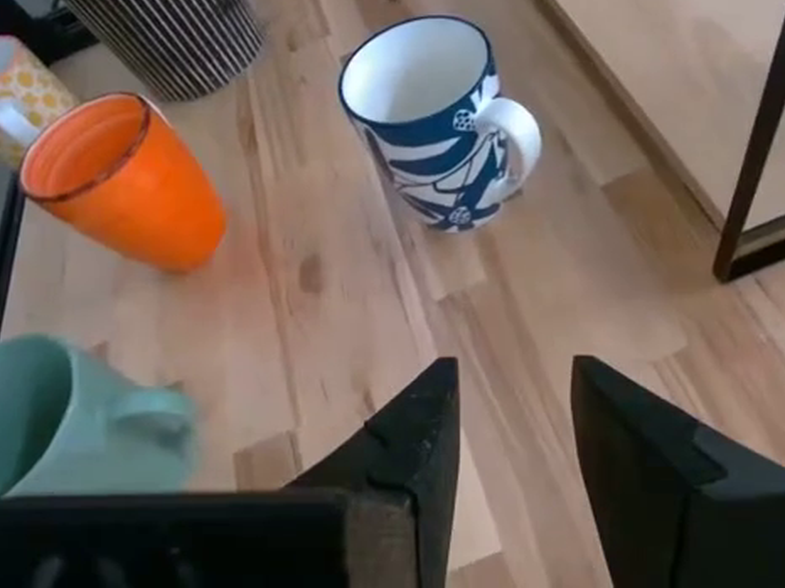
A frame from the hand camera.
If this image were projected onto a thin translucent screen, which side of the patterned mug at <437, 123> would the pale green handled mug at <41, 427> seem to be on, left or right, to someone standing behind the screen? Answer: right
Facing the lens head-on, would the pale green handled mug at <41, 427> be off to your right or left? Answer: right
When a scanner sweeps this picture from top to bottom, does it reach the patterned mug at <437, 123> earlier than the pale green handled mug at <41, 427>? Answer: yes
